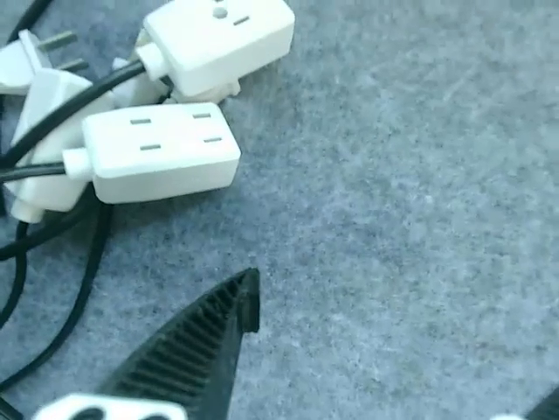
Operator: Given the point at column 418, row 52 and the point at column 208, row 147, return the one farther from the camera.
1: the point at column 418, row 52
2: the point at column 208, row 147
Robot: 1: the point at column 418, row 52
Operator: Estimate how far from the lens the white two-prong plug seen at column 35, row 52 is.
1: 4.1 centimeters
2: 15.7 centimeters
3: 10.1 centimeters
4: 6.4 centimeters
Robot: 2: 15.7 centimeters
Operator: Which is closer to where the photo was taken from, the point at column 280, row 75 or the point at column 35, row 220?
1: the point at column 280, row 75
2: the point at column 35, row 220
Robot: 2: the point at column 35, row 220
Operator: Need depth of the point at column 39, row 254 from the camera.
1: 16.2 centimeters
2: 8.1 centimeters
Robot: 1: 16.2 centimeters
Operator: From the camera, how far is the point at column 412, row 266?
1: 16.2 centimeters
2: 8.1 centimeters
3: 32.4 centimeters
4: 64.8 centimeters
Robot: 1: 16.2 centimeters
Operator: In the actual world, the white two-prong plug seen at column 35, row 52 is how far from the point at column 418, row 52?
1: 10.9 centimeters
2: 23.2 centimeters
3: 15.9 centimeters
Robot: 3: 15.9 centimeters
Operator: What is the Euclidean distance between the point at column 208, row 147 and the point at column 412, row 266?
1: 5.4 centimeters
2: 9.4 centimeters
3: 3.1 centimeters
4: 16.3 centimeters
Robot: 2: 9.4 centimeters
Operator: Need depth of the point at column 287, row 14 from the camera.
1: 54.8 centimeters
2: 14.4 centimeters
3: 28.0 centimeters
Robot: 2: 14.4 centimeters
